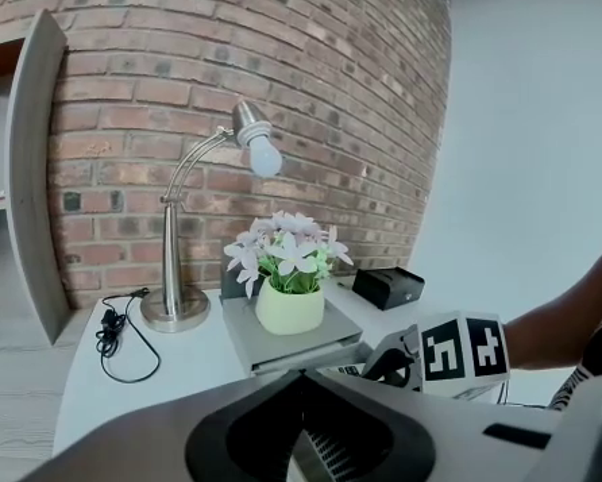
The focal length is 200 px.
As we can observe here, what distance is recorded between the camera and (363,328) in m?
0.469

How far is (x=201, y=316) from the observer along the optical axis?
382 mm

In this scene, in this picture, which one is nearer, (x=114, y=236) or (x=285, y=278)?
(x=285, y=278)

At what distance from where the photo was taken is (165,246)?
0.350m

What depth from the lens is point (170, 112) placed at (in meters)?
0.365

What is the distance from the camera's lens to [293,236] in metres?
0.295

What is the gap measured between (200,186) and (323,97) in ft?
1.367

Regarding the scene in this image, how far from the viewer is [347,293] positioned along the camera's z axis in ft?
2.140

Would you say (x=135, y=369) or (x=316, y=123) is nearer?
(x=135, y=369)

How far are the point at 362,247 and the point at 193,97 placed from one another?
72.8cm

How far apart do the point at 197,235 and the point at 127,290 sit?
0.742ft

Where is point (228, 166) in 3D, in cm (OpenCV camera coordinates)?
(-16.9, -17.9, 46.7)

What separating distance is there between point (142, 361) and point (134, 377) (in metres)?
0.036

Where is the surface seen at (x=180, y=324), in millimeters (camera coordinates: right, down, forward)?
(-238, 158, 341)

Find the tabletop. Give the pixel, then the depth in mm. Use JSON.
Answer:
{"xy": [142, 392], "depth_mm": 197}

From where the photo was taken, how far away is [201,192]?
450 millimetres

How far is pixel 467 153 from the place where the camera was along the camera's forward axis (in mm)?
821

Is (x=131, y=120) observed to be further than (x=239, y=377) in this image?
Yes

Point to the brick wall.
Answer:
[209,54]
